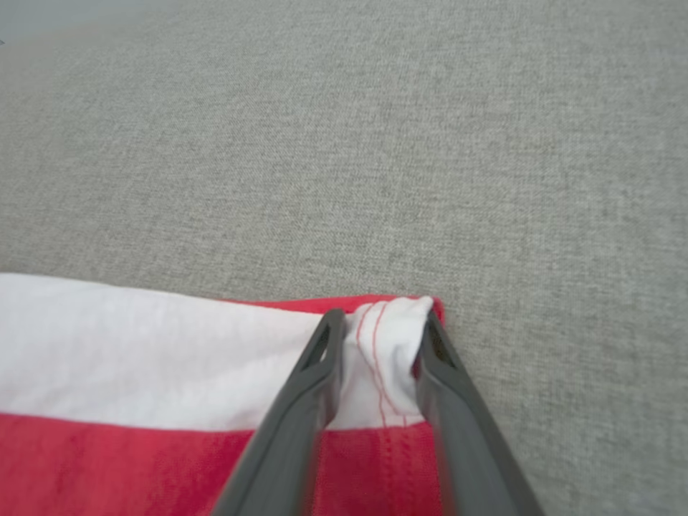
(1) What's the straight distance from the spot at (559,61) over to the spot at (82,137)?
1) 23.7 centimeters 2) 70.9 centimeters 3) 41.0 centimeters 4) 13.7 centimeters
Solution: 1
(2) When you look at this photo, can you tell me which of the two, the spot at (224,435) or the spot at (132,118), is positioned farther away from the camera that took it?
1) the spot at (132,118) 2) the spot at (224,435)
Solution: 1
(3) The spot at (598,312) is it farther from camera than the spot at (227,305)?
1) Yes 2) No
Solution: 2
(4) whats closer to the camera the spot at (559,61) or the spot at (82,137)
1) the spot at (82,137) 2) the spot at (559,61)
Solution: 2
(5) How far is the spot at (371,216) from me, looking through this camera?
1) 11.7 centimeters 2) 16.8 centimeters
Solution: 1
(6) how far away is the spot at (227,305) from the spot at (224,435)
1) 3.5 centimeters 2) 5.9 centimeters
Solution: 1
(7) If you measured straight from the spot at (371,216) to the spot at (132,118) with a ruler, what would you get?
1) 30.5 centimeters 2) 60.0 centimeters 3) 7.9 centimeters 4) 15.5 centimeters
Solution: 4
